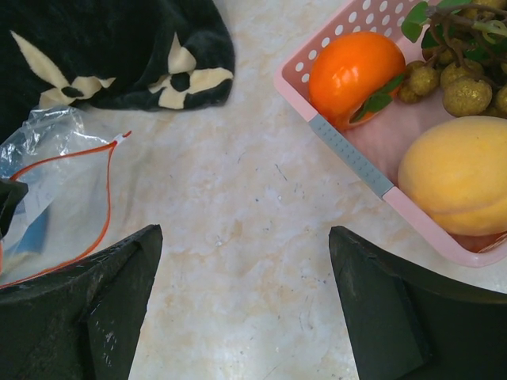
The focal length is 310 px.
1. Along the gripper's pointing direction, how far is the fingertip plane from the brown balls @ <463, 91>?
Looking down the gripper's axis, the fingertips are behind the brown balls @ <463, 91> by 9.9 cm.
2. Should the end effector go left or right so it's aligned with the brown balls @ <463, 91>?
To bring the tool in line with the brown balls @ <463, 91>, nudge it right.
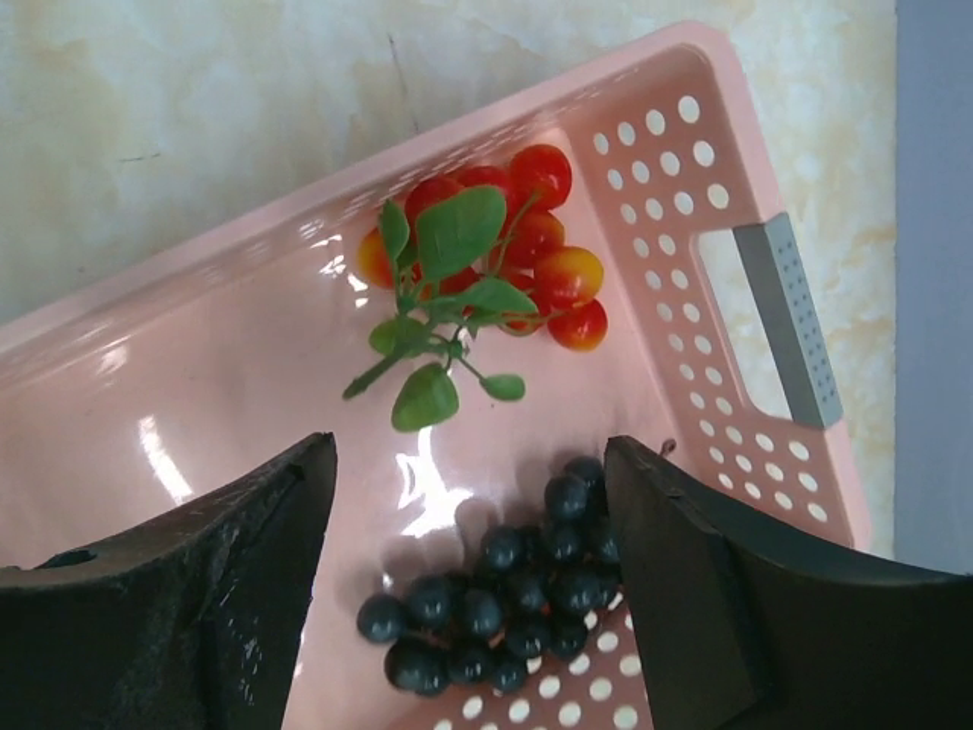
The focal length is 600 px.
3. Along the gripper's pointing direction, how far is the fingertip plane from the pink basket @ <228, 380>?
Looking down the gripper's axis, the fingertips are behind the pink basket @ <228, 380> by 5.2 cm.
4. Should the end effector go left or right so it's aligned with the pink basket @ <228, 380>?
To bring the tool in line with the pink basket @ <228, 380>, nudge it left.
